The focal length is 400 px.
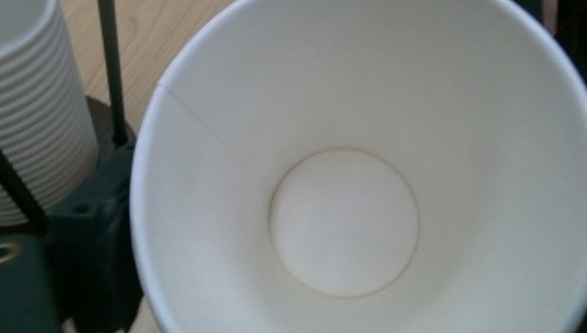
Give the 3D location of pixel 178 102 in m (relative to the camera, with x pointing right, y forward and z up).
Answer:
(-0.020, 0.070, 0.011)

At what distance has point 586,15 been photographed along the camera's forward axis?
0.12m

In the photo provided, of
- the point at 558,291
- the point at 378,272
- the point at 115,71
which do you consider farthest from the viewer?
the point at 115,71

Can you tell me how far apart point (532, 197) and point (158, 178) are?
0.206 ft

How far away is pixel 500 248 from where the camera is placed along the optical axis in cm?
7.3

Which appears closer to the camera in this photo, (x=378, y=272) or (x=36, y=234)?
(x=378, y=272)

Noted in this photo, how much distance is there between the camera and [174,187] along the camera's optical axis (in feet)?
0.24

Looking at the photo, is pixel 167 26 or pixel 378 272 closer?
pixel 378 272

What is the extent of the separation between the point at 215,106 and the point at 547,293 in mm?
63

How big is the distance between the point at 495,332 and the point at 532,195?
23 millimetres

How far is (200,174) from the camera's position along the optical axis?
79 mm

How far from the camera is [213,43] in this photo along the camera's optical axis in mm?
70

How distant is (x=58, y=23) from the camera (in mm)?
145

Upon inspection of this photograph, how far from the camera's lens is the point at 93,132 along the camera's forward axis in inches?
8.15

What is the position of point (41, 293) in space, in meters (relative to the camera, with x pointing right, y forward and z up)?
(-0.033, 0.053, -0.017)

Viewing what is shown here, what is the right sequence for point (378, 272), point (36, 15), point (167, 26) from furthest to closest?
point (167, 26)
point (36, 15)
point (378, 272)

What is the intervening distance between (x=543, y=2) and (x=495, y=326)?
10.8 cm

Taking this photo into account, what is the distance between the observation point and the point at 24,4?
12.7 cm

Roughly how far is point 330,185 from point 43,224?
135mm

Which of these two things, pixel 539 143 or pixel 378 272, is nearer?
pixel 539 143

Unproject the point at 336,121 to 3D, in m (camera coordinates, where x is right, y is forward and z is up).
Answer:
(0.010, 0.097, 0.011)

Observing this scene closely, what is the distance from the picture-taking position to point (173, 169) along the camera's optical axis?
72mm
